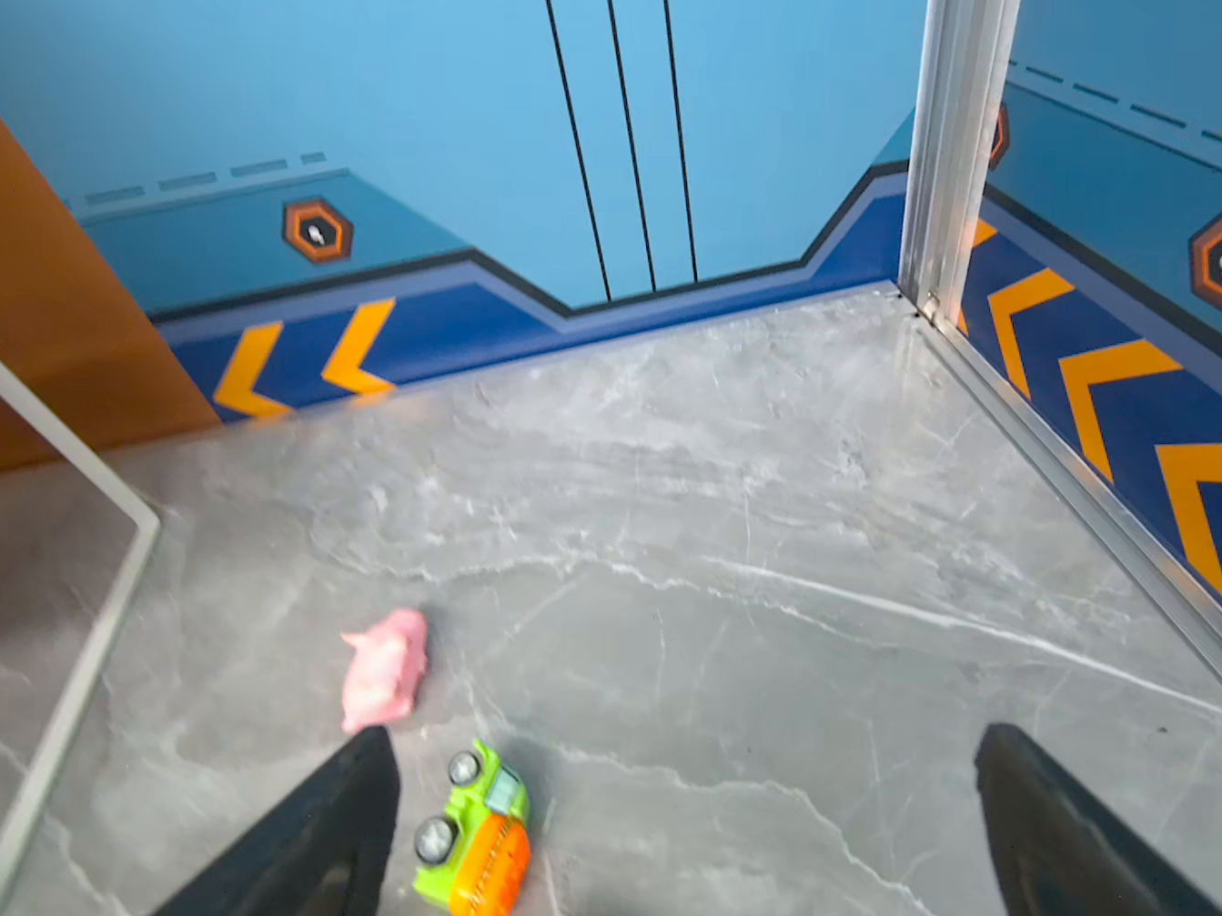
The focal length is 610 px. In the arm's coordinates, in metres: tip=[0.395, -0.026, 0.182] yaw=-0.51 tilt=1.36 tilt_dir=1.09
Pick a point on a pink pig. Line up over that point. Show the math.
Pink pig: pixel (388, 663)
Going straight down, the gripper lands: below the picture
Error right in the picture ≈ -0.148 m
Error up in the picture ≈ 0.103 m
Picture right, in the arm's axes = (cos(yaw), sin(yaw)) = (cos(-0.51), sin(-0.51)) = (0.873, -0.488)
Picture up, in the arm's axes = (-sin(yaw), cos(yaw)) = (0.488, 0.873)
Move = error right · picture right + error up · picture up = -0.148 · (0.873, -0.488) + 0.103 · (0.488, 0.873) = (-0.079, 0.162) m
Goal = tip + move = (0.395, -0.026) + (-0.079, 0.162) = (0.316, 0.136) m
Distance to move = √((-0.079)² + 0.162²) = 0.180 m
Lined up before moving (within 0.02 m)? 0.180 ≥ 0.02, so no
